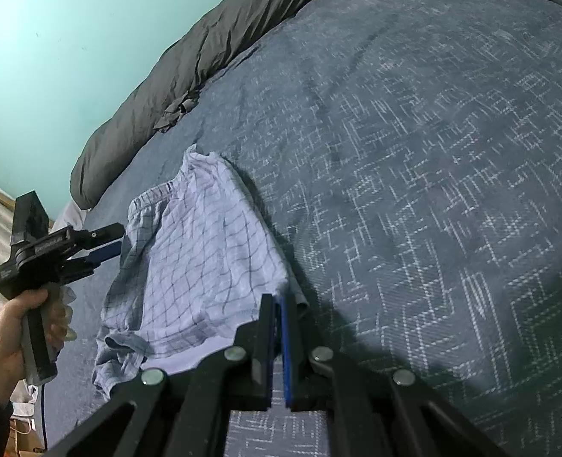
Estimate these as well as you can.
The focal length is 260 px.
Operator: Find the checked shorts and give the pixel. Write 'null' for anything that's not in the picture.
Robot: (196, 258)
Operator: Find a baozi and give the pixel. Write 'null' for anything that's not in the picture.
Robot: null
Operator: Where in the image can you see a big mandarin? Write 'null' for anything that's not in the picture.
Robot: null
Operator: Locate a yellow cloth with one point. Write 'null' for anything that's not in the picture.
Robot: null
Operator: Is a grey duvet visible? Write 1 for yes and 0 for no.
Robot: 1
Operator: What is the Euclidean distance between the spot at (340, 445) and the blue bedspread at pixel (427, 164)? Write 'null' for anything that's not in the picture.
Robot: 5.1 inches
